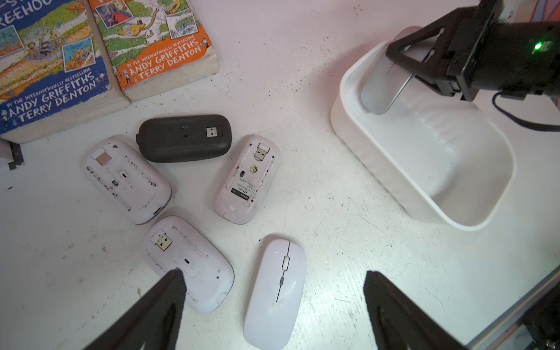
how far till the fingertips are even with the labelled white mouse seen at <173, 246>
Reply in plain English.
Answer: 9.8 cm forward.
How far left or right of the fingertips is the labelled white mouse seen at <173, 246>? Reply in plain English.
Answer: It comes to 11.9 cm to the left.
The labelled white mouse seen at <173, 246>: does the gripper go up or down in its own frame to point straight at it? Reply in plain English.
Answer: It's down in the gripper's frame.
